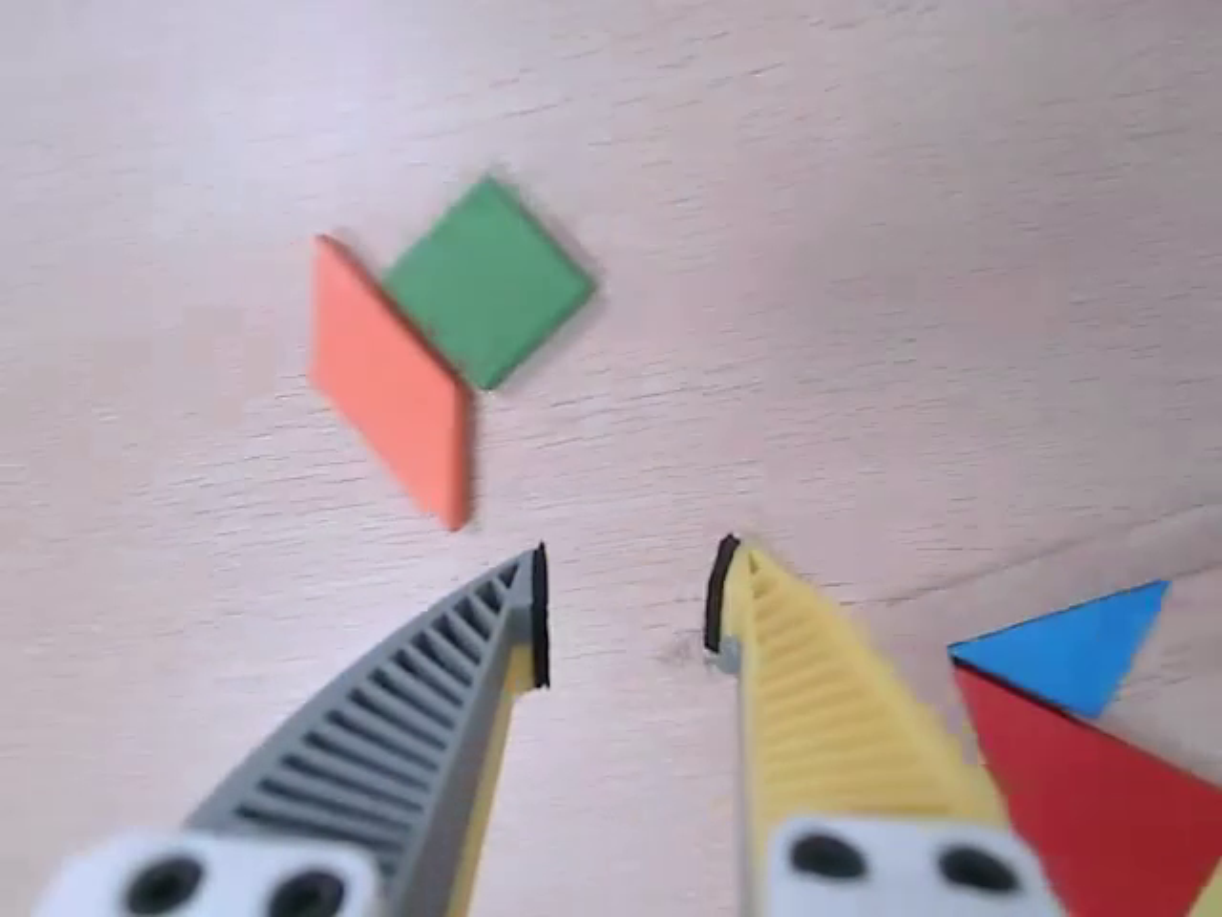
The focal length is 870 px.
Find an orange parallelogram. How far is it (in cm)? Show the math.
Position in the image: (392, 379)
Edges: (345, 419), (430, 345)
Size in pixels = √((430 - 345)² + (419 - 345)²) = 113 px
Physical size ≈ 2.7 cm
Depth = focal length × physical size / size in pixels = 870 × 2.7 / 113 = 20.8 cm
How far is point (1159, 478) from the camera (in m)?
0.19
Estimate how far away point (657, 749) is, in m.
0.21
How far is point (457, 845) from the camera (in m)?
0.09
